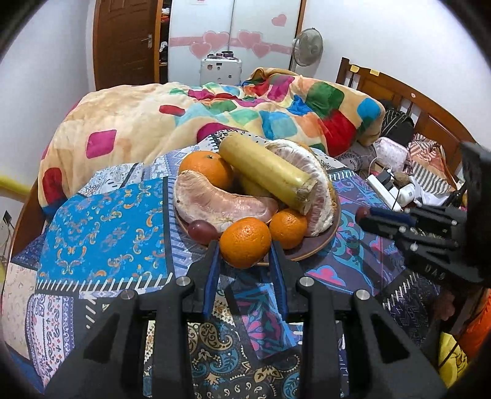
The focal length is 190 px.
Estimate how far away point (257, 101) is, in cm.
64.9
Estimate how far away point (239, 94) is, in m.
0.871
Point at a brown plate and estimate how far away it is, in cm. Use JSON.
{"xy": [311, 245], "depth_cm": 16.6}
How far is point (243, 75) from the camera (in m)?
1.723
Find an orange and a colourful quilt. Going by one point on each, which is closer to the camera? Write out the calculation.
Orange: pixel (246, 241), depth ≈ 10.6 cm
Colourful quilt: pixel (118, 125), depth ≈ 40.0 cm
Comparison: 10.6 < 40.0
Answer: orange
